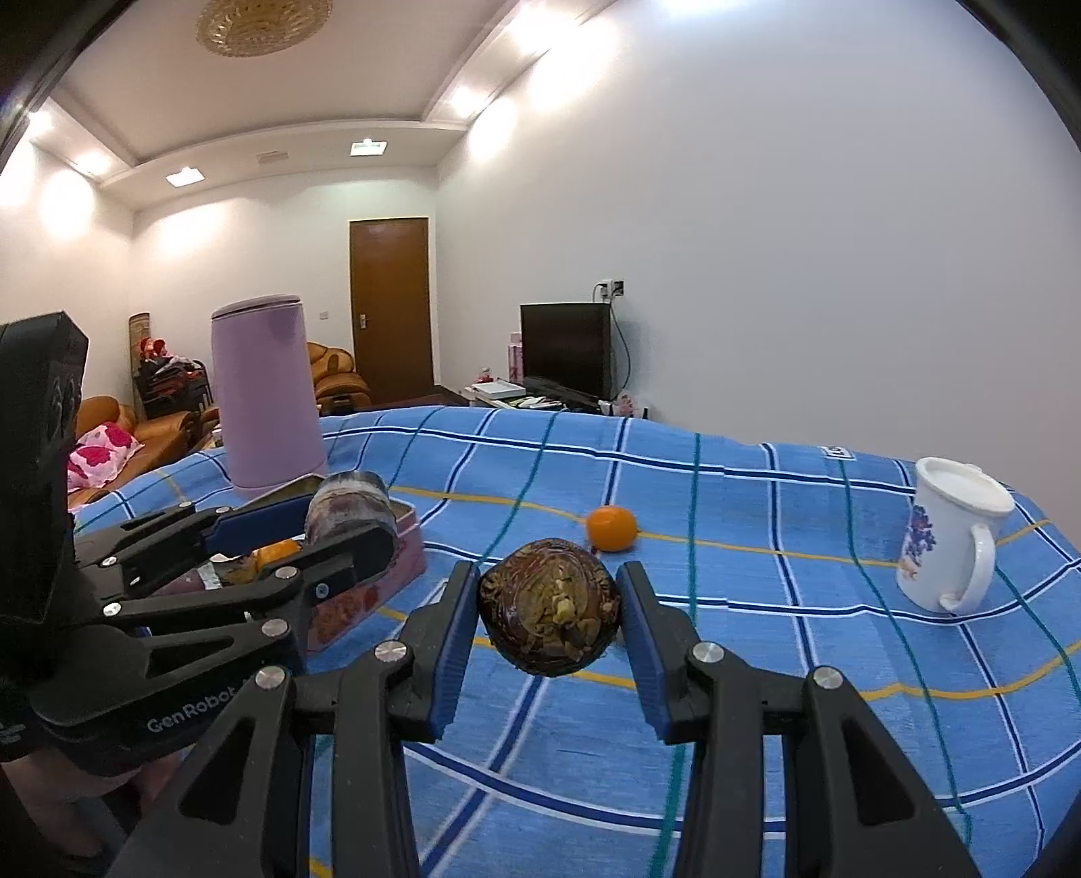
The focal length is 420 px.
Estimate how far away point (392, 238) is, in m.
3.788
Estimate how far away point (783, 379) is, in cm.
119.3
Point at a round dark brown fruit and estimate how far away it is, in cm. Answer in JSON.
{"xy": [548, 612], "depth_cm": 10.2}
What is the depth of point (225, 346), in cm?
35.0
